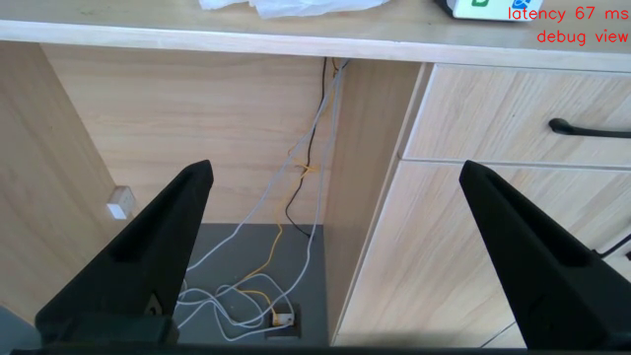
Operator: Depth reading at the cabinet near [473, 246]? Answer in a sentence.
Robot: The scene depth at the cabinet near [473, 246] is 0.569 m.
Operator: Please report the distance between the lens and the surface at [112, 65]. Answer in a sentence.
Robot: The z-distance from the camera to the surface at [112, 65] is 0.854 m.
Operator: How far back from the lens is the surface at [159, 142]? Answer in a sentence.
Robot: Relative to the camera, the surface at [159, 142] sits at a depth of 1.039 m.
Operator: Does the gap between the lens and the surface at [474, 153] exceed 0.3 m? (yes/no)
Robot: yes
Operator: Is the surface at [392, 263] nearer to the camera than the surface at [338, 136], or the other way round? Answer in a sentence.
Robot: Between the surface at [338, 136] and the surface at [392, 263], the lens is nearest to the surface at [392, 263].
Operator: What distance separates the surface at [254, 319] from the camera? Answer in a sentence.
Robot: The surface at [254, 319] sits 1.108 m from the camera.
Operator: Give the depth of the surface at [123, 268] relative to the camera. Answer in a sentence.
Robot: The distance from the camera to the surface at [123, 268] is 0.079 m.
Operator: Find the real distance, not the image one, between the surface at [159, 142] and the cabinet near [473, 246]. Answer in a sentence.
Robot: The straight-line distance between the surface at [159, 142] and the cabinet near [473, 246] is 0.939 m.
